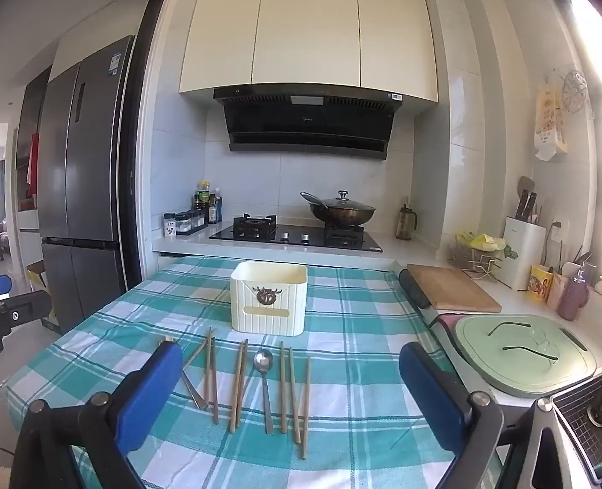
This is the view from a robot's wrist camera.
is the spot at pixel (357, 475) closer than 5 inches to the camera
Return a boolean.
false
I need to know: is the spot at pixel (370, 359) over 40 inches from the camera? Return a boolean.
false
If you measured straight from the spot at pixel (370, 359) to the spot at pixel (216, 170) with a ruler, what would you get, in inches? Digits only.
55.3
How far back from the lens is the spot at pixel (350, 251), in inches? Digits only.
40.7
How far into the scene is the spot at pixel (366, 424), counting from the camera, in inches? Digits only.
12.3
